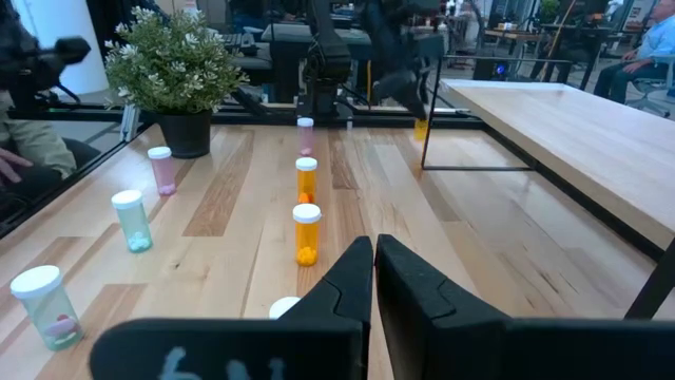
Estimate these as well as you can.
Suppose the image is mirrored so that its top and bottom trade places. Is the white cap near (38, 280) then on the right or left side?
=> left
Judged from the camera's view, is the sentence 'the bottle near (128, 200) is not on the gripper's left' true or false?
=> false
Would swinging the camera left bring the bottle near (128, 200) closer to the middle of the image?
=> yes
